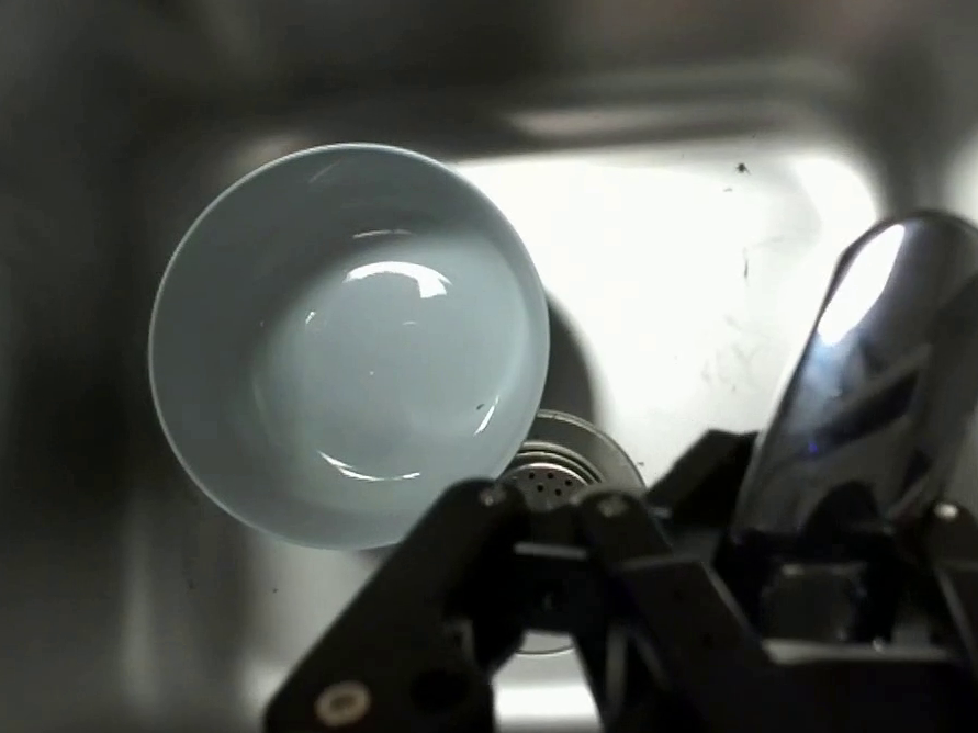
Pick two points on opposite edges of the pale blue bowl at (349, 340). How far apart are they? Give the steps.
True size ≈ 18.2 cm
Opposite edges: (175, 456), (513, 231)
Size in pixels = √((513 - 175)² + (456 - 231)²) = 406 px
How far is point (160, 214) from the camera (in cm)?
41.3
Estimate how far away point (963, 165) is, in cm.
34.5
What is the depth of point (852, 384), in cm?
12.2
